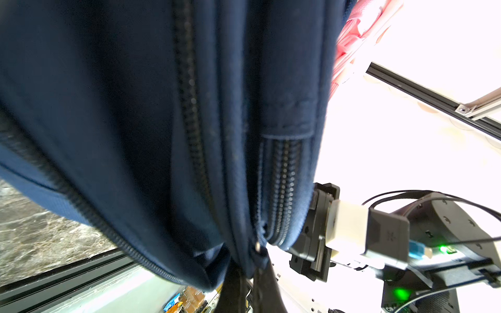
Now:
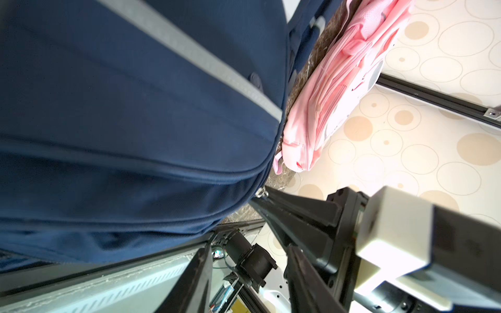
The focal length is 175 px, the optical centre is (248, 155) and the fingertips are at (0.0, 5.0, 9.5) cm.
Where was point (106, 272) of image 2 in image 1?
[91, 284]
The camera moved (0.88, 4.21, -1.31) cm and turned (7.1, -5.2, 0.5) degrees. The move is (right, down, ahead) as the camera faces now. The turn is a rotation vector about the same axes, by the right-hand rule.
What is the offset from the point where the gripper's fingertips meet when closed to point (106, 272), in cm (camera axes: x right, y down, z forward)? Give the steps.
Same point in image 1: (91, 284)
Lens distortion: small
Without the rotation = (91, 284) rotated by (-7.1, 5.2, -0.5) degrees = (105, 310)
Shift in y = 310 - 272 = 38 px
Pixels from centre = 310 - 155 = 155 px
Depth = (focal length * move down - pixels from centre * move ahead) / shift = (175 * 4.21 - 155 * (-1.31)) / 38 = (736.75 - (-203.05)) / 38 = 939.8 / 38 = 24.7 cm
Right of the camera ≈ -20.2 cm
Down from the camera ≈ 15.4 cm
From the fingertips = (right, down, depth) - fingertips = (-20.2, 15.4, 24.7) - (0.0, 5.0, 9.5) = (-20.2, 10.4, 15.2) cm
Between the fingers? no
